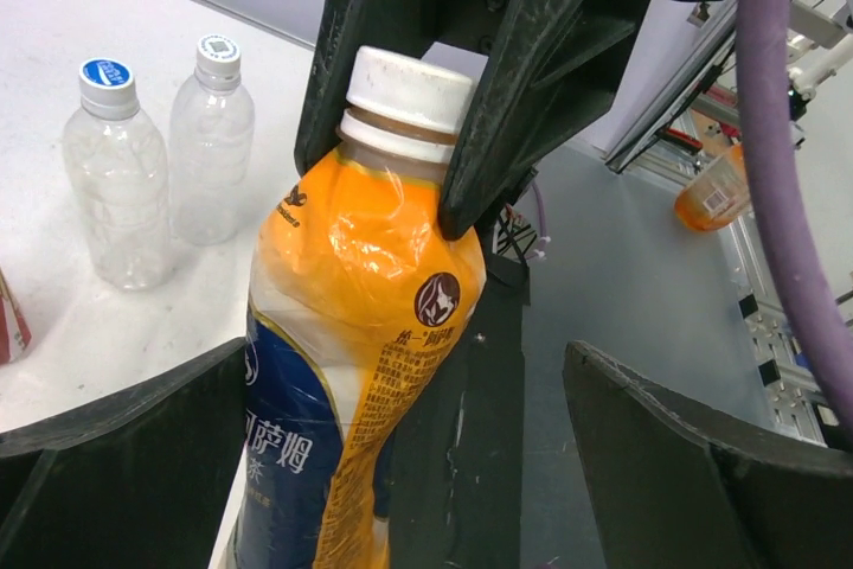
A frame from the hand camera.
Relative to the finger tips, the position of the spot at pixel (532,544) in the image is lower.
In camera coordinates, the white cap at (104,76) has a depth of 12.1 in.
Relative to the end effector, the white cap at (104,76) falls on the left.
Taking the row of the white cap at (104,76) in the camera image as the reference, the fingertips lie below it.
